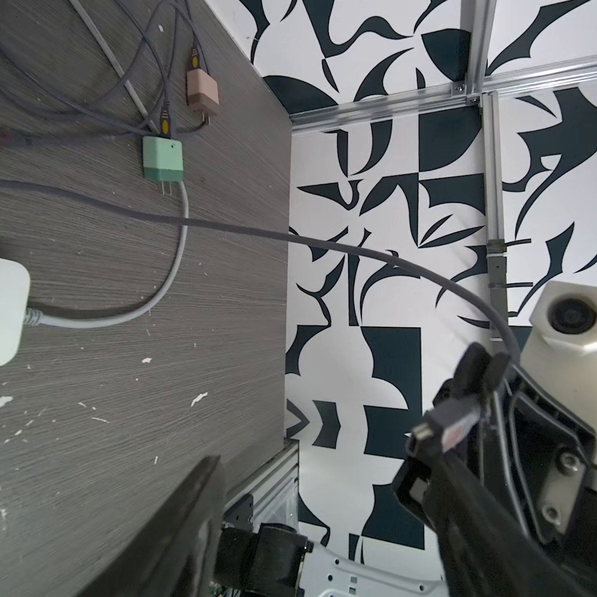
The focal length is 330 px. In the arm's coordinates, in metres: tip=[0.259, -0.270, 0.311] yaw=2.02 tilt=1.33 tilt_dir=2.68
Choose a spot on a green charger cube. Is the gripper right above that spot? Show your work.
Green charger cube: at (161, 150)
Going straight down, the gripper lands: left of the picture
Offset right in the picture ≈ 0.186 m
Offset up in the picture ≈ 0.248 m
Picture right, in the arm's axes = (cos(yaw), sin(yaw)) = (cos(2.02), sin(2.02)) = (-0.434, 0.901)
Picture up, in the arm's axes = (-sin(yaw), cos(yaw)) = (-0.901, -0.434)
Move = offset right × picture right + offset up × picture up = 0.186 × (-0.434, 0.901) + 0.248 × (-0.901, -0.434) = (-0.304, 0.060) m
Target = tip + move = (0.259, -0.270) + (-0.304, 0.060) = (-0.045, -0.210) m
Distance to move = √((-0.304)² + 0.060²) = 0.310 m
Lined up (within 0.02 m)? 0.310 ≥ 0.02, so no
